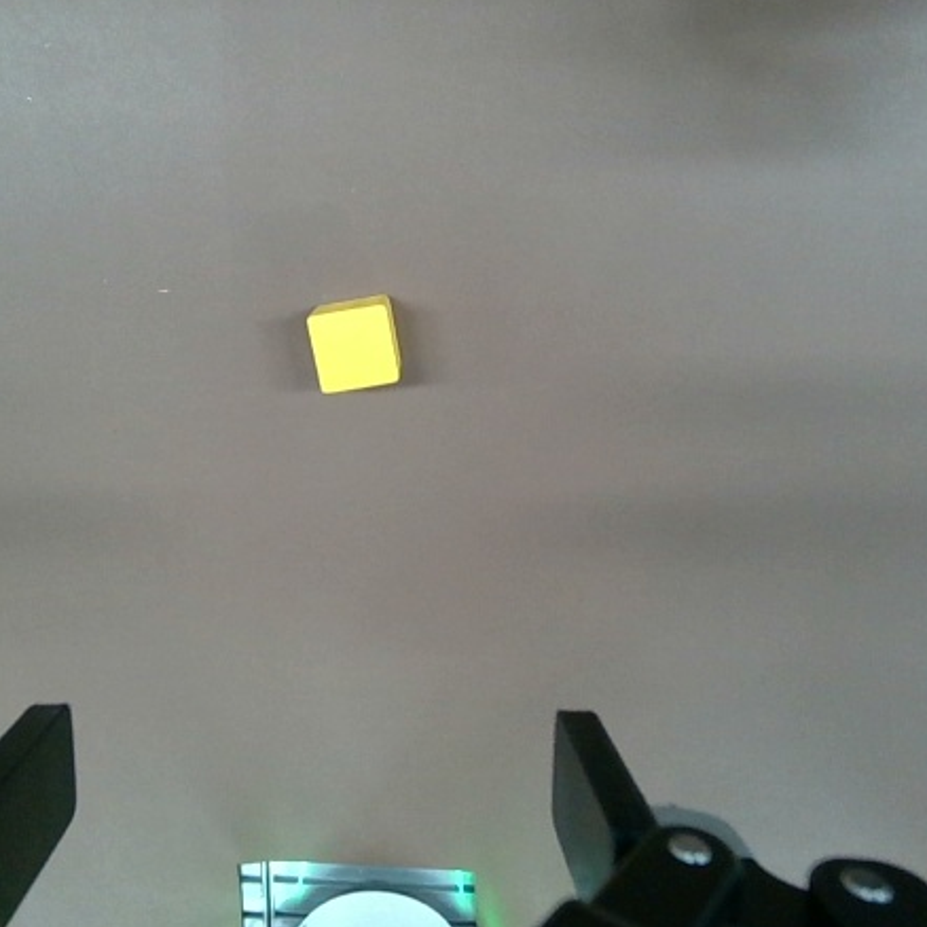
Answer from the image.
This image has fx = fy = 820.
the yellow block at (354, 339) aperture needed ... 5.1 centimetres
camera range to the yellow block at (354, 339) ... 50.5 centimetres
